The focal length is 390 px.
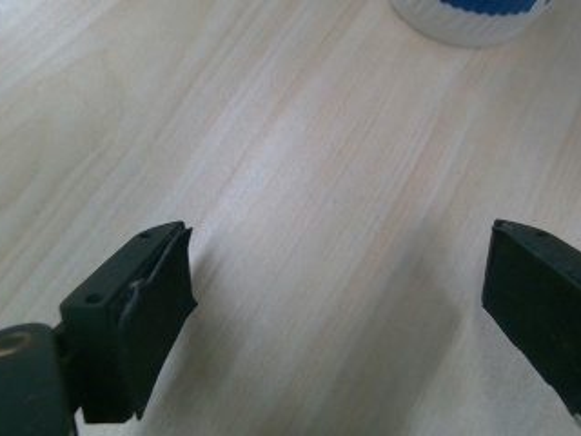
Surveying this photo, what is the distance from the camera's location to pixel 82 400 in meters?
0.067

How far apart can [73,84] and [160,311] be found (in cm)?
9.2

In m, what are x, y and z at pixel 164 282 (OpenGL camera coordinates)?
(-0.025, -0.013, -0.079)

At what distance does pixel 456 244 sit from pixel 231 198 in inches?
2.66

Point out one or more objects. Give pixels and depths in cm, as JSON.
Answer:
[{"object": "single cup", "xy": [469, 20], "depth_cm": 12.9}]

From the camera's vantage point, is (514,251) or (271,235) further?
(271,235)

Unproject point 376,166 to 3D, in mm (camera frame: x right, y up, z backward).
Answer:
(27, 16, -122)

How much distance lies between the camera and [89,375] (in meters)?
0.066

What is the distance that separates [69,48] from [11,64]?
19 mm

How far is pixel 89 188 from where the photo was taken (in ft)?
0.385

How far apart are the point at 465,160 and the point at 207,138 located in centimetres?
8.2

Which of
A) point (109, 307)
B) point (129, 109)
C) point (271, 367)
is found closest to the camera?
point (109, 307)

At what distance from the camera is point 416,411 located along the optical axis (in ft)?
0.326

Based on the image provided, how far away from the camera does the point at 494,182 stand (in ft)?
0.396

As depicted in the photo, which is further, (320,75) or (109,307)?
(320,75)

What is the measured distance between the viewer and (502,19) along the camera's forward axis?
0.415ft

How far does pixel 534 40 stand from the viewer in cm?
13.8

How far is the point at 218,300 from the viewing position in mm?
107
